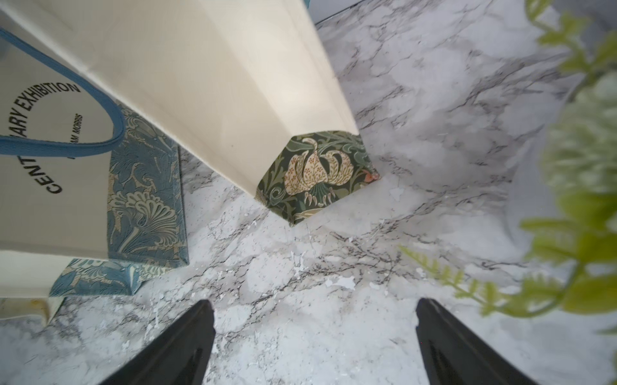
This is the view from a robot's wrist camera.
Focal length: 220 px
Relative to the camera, the green-handled bag at <233, 84> sits at a depth of 0.139 meters.
From the viewpoint of this photo, the point at <257, 85> is 0.151 meters away.
A string stretched from the point at <316, 192> to the green-handled bag at <233, 84> would measure 0.145 meters.
Relative to the camera, the point at <497, 90> sits at a depth of 0.237 meters.
The depth of the point at <328, 251> is 0.250 meters.
